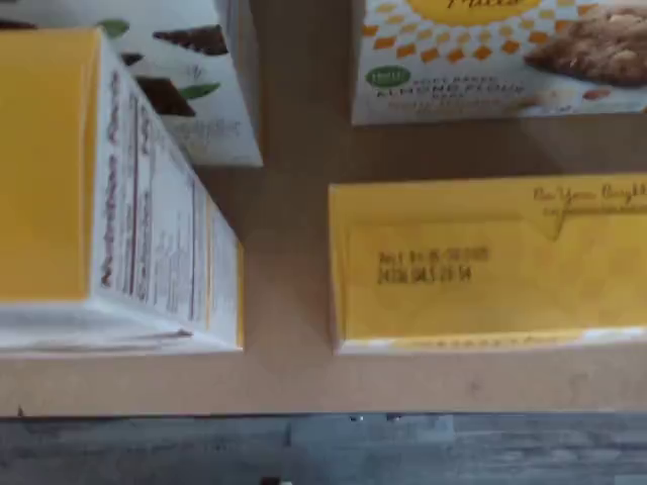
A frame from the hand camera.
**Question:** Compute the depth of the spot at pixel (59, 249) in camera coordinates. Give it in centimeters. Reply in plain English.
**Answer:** Seen from the camera, the spot at pixel (59, 249) lies at a depth of 10.5 cm.

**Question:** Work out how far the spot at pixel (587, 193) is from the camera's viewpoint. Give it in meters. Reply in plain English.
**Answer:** Looking through the camera, the spot at pixel (587, 193) is about 0.176 m away.

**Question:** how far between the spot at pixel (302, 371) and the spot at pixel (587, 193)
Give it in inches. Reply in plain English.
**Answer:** The spot at pixel (302, 371) and the spot at pixel (587, 193) sit about 6.5 in from each other.

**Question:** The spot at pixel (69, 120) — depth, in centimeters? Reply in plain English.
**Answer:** From the lens, the spot at pixel (69, 120) is about 10.9 cm away.

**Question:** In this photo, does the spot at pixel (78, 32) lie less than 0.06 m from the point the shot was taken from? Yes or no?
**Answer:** No.

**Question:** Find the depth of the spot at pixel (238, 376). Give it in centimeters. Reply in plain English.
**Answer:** The spot at pixel (238, 376) has a depth from the camera of 29.5 cm.

